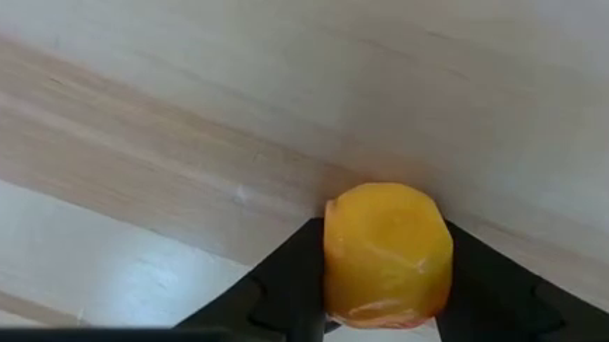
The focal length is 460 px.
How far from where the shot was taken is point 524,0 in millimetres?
85

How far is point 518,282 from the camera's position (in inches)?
2.76

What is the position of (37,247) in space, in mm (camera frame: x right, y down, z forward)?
(-70, 20, 125)

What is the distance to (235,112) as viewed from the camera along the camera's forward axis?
10.2cm

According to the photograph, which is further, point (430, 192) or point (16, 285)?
point (16, 285)

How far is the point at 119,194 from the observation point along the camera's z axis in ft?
0.376

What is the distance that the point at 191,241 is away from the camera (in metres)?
0.119

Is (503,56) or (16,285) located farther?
(16,285)

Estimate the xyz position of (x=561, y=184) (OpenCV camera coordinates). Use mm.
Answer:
(60, 3, 102)

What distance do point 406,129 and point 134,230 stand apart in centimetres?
7.2

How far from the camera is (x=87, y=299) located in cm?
13.2

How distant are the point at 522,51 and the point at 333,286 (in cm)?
6.1

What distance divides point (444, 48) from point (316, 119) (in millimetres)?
31

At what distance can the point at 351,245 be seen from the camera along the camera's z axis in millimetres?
90

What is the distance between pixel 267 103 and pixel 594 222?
0.083 metres

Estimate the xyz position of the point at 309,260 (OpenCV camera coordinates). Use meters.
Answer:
(0.001, 0.016, 0.082)

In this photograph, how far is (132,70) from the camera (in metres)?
0.100

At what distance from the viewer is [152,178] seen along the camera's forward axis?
11.1 centimetres

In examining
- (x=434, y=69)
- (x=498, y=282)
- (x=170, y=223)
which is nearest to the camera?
(x=498, y=282)

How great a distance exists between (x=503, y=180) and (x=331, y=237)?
1.70 inches

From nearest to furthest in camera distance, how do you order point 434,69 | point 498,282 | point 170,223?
point 498,282 → point 434,69 → point 170,223

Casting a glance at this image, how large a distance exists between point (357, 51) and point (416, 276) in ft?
0.153

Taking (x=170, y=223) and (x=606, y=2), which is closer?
(x=606, y=2)
